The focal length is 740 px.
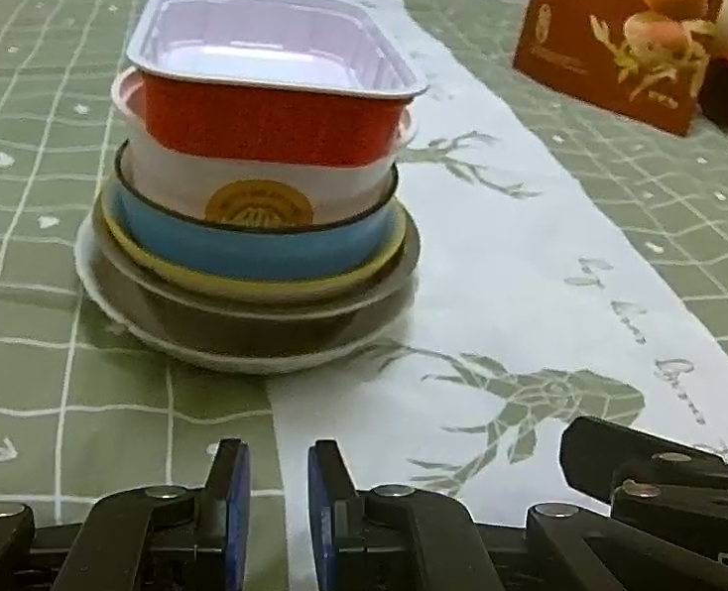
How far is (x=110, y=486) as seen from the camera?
0.937 feet

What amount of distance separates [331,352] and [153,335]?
0.08 m

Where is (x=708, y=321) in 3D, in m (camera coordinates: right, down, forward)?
(0.239, 0.019, 0.475)

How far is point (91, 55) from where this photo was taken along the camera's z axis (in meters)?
0.71

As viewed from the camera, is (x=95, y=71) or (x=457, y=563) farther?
(x=95, y=71)

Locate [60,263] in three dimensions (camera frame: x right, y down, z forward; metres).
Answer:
(-0.173, -0.018, 0.401)

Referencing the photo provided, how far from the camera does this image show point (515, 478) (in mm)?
331

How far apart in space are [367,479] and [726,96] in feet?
2.72

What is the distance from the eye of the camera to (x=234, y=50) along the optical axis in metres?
0.39

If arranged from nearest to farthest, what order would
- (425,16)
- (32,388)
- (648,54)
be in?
(32,388)
(648,54)
(425,16)

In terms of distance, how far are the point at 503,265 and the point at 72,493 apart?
0.31 metres

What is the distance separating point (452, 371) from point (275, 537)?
138 mm

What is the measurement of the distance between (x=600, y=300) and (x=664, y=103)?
0.47 meters

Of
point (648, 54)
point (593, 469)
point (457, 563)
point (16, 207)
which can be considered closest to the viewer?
point (457, 563)

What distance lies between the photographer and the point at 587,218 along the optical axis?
572 mm

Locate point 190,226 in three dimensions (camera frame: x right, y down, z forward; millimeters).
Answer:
(-74, -30, 312)

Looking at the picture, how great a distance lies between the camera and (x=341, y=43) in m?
0.39

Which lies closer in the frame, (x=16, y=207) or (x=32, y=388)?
(x=32, y=388)

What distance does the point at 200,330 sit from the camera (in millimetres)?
330

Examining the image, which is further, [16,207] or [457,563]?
[16,207]

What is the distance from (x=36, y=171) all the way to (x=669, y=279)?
0.47 meters

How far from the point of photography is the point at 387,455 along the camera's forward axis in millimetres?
332

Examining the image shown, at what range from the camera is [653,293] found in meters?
0.49
